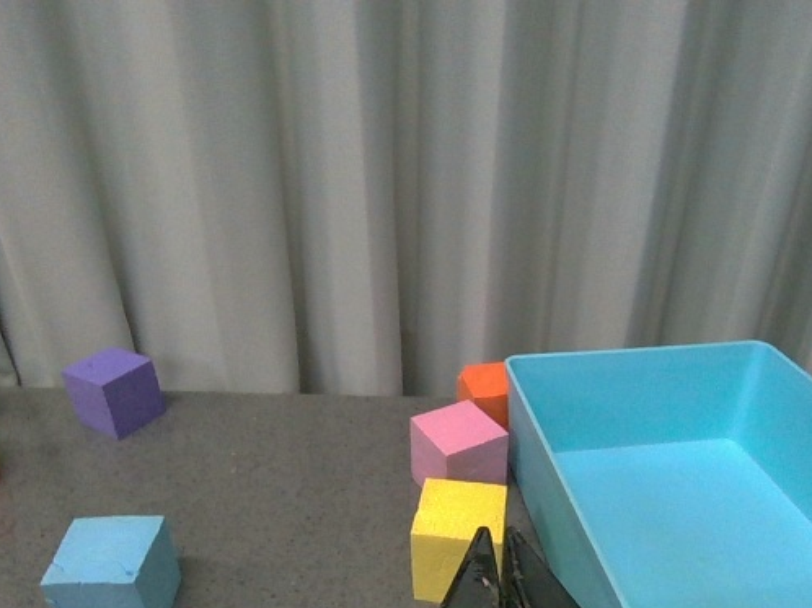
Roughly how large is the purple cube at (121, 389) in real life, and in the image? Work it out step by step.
Real span: about 8.5 cm
Endpoints: (75, 410), (156, 375)
Span in pixels = sqrt((156 - 75)^2 + (410 - 375)^2) = 88 px
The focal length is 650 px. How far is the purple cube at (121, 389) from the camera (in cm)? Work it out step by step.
Distance = focal length * real span / span in pixels = 650 * 8.5 / 88 = 62.8 cm
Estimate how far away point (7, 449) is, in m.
0.613
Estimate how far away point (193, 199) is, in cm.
59.3
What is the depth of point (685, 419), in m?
0.602
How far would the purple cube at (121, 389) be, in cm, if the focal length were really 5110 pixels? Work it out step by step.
Distance = focal length * real span / span in pixels = 5110 * 8.5 / 88 = 493.6 cm
